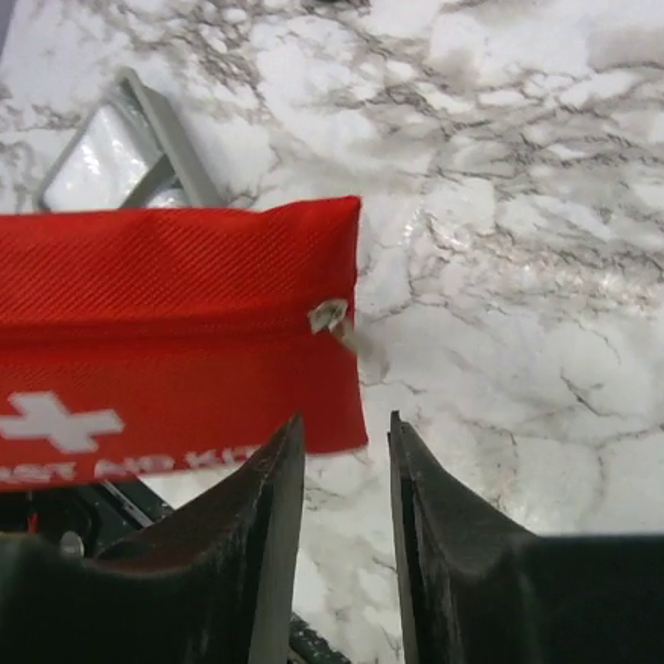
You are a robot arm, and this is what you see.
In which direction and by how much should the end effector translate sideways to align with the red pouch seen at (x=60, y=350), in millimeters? Left: 75 mm
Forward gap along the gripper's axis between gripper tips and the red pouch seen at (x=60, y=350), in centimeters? 2.0 cm
